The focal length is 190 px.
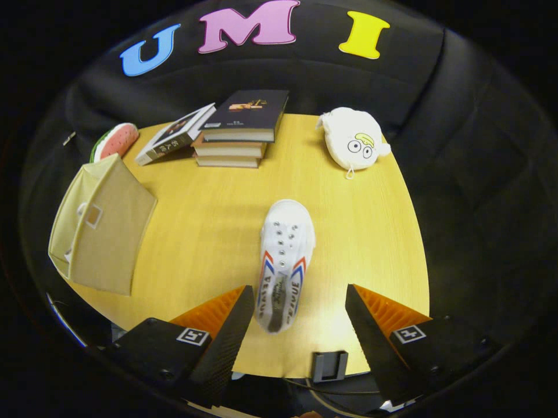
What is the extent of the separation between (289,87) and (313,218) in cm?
62.0

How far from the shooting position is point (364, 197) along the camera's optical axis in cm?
38.7

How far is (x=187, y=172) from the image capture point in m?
0.459

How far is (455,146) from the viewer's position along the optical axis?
45.6cm

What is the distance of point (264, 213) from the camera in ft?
1.230

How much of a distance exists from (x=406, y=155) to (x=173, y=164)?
0.978 metres

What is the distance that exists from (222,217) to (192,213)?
0.075m

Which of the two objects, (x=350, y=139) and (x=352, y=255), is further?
(x=350, y=139)

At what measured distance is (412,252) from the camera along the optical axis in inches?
12.02

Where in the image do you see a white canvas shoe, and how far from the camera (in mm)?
(283, 262), 268 mm

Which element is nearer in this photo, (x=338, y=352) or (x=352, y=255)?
(x=338, y=352)

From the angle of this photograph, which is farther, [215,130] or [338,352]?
[215,130]

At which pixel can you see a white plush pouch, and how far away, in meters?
(356, 144), 0.374 meters

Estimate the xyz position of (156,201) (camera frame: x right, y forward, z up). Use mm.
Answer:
(-304, 402, 24)

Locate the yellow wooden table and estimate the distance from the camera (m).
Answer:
(215, 232), 0.358 m

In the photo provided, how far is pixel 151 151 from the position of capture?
42.6cm

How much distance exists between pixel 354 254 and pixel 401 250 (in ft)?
0.342

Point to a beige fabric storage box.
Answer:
(102, 232)

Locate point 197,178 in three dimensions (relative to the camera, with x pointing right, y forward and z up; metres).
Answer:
(-0.206, 0.443, 0.088)

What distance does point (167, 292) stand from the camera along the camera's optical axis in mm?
288

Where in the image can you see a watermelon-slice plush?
[115, 140]

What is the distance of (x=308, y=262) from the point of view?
11.12 inches
